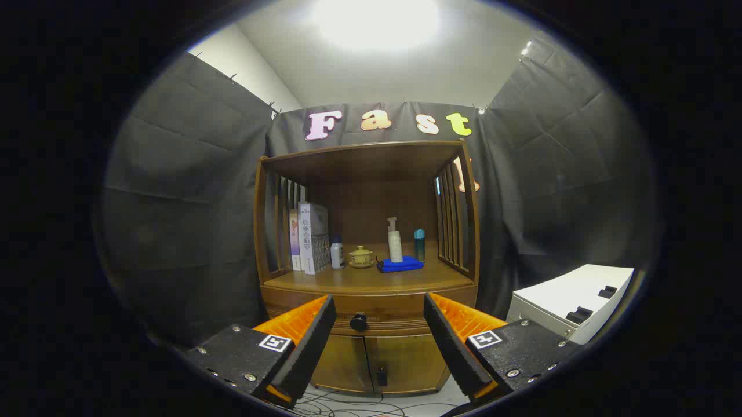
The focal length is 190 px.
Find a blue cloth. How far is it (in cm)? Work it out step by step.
Pixel: (410, 264)
Edge pixels: (376, 266), (419, 261)
Size in pixels = √((419 - 376)² + (266 - 261)²) = 43 px
Real size ≈ 14.2 cm
Depth = focal length · real size / size in pixels = 190 · 14.2 / 43 = 62.7 cm
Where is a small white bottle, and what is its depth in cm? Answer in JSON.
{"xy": [336, 248], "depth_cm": 62.5}
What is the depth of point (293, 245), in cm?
60.0
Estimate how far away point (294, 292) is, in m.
0.401
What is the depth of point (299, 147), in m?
1.257
